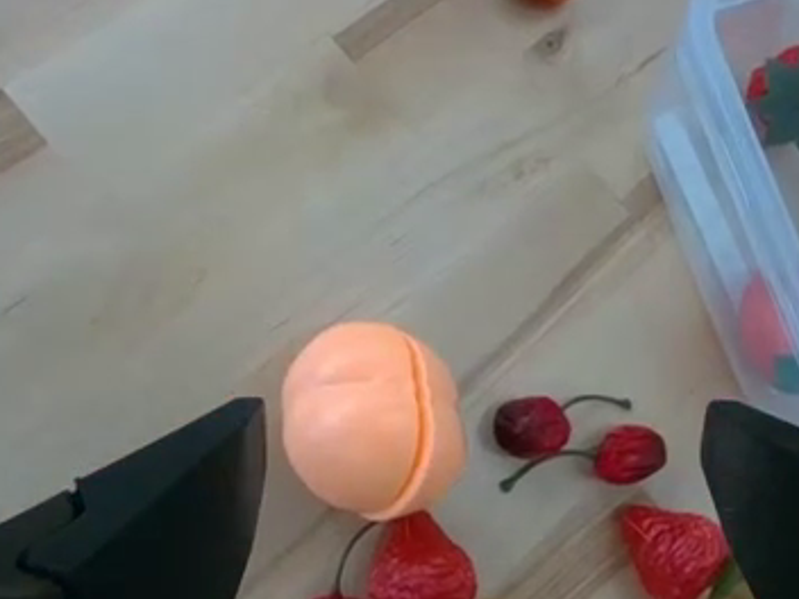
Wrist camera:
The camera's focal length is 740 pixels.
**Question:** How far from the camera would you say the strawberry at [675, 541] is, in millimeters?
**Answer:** 230 mm

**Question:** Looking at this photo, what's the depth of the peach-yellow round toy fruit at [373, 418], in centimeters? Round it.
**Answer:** 19 cm

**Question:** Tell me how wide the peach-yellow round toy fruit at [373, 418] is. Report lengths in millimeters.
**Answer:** 48 mm

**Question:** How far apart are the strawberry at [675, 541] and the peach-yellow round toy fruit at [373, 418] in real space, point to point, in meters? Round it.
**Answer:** 0.11 m

